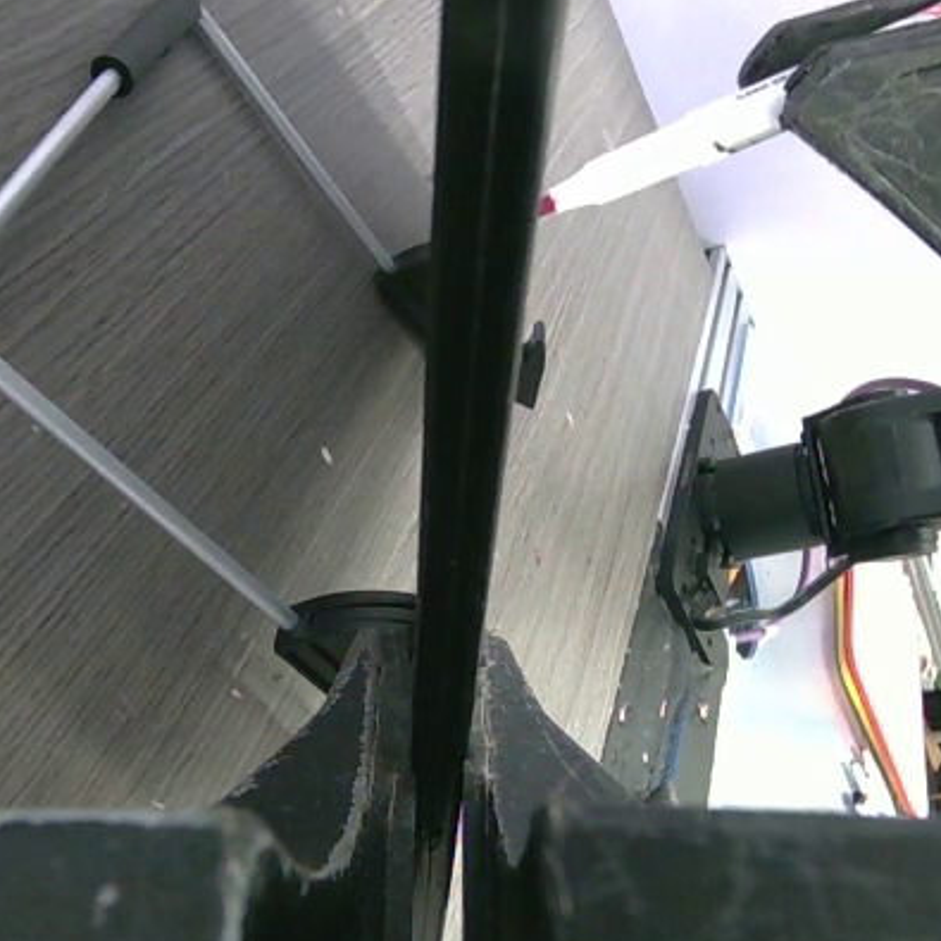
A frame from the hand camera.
Question: Side of the marker at <732, 122> with respect to the end effector: left or right?
(A) left
(B) right
Answer: B

Question: remaining fingertip advance to the marker at <732, 122>?
(A) 0.3in
(B) 0.7in
(C) 3.5in
(D) 1.6in
Answer: C

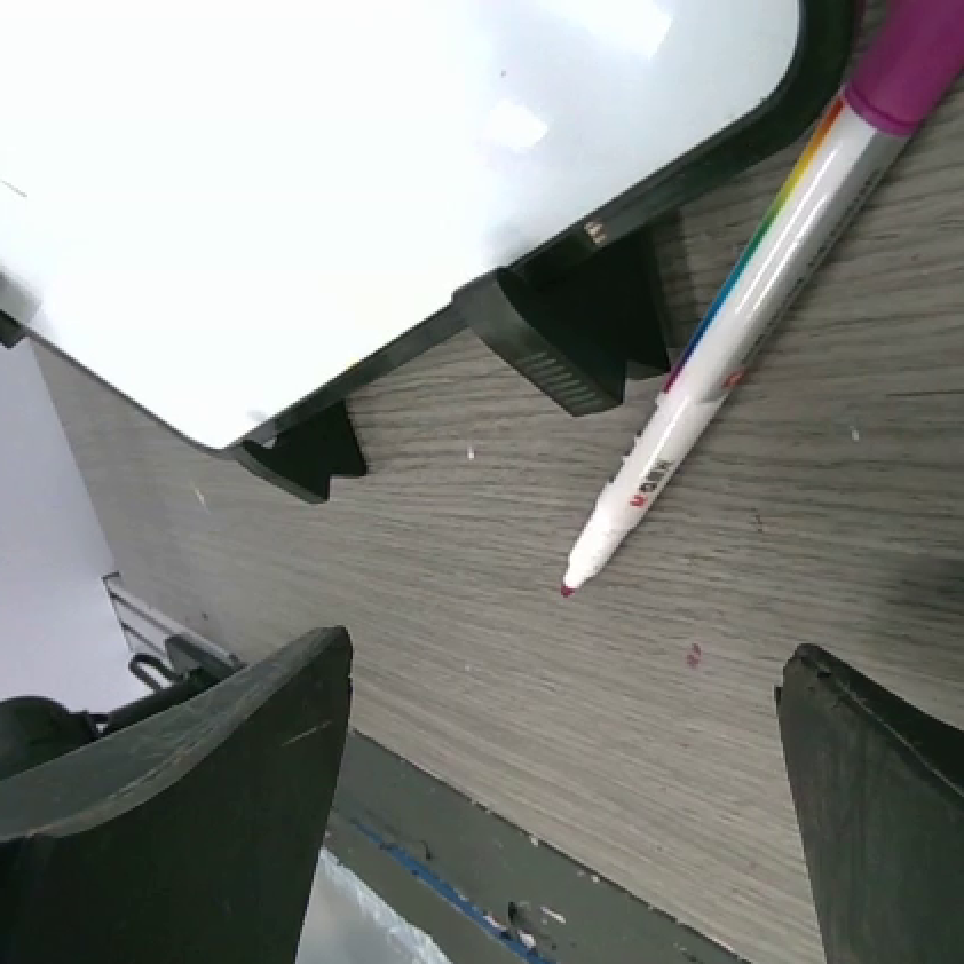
Question: Side of the marker at <928, 40> with respect to the end effector: left or right?
(A) left
(B) right
Answer: B

Question: remaining fingertip advance to the marker at <928, 40>?
(A) 1.9in
(B) 1.2in
Answer: B

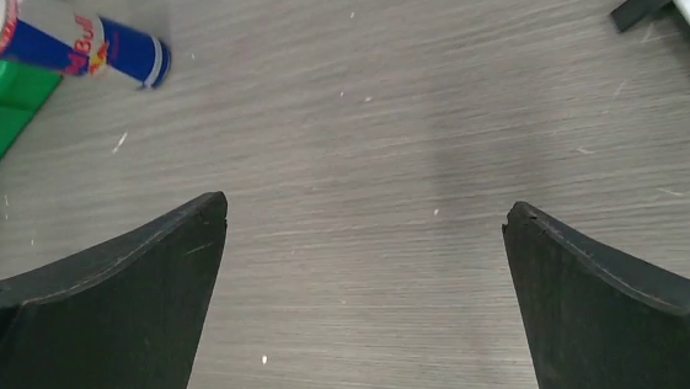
Question: Side of the can at <30, 27> with respect to the end effector: left or right?
(A) right
(B) left
Answer: B

Question: remaining fingertip advance to the can at <30, 27>?
(A) 11.1in
(B) 17.3in
(C) 7.1in
(D) 4.6in
Answer: C

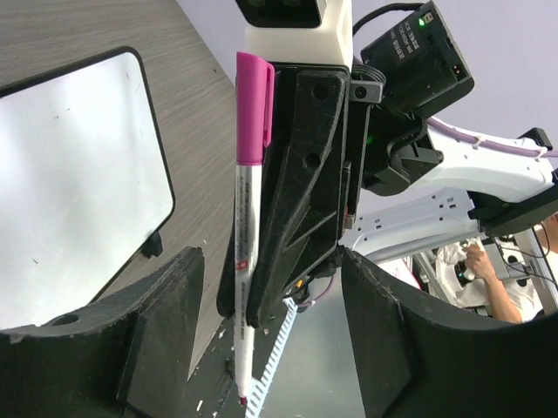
Question: Side of the whiteboard at <85, 189> with respect to the end effector: left or right?
(A) left
(B) right
Answer: A

Question: remaining fingertip advance to the marker at <255, 71>?
(A) 0.2in
(B) 0.4in
(C) 1.6in
(D) 0.8in
Answer: C

